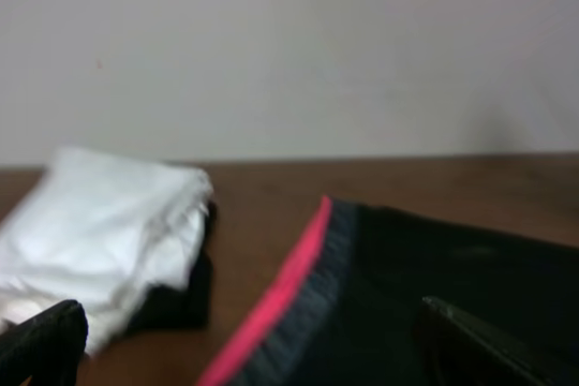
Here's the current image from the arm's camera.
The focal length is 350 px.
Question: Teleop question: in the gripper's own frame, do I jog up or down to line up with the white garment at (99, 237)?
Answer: Go down.

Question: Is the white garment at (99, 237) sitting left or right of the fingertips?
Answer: Left, that's it.

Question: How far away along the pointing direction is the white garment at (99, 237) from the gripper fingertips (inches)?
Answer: Something like 6.9in.

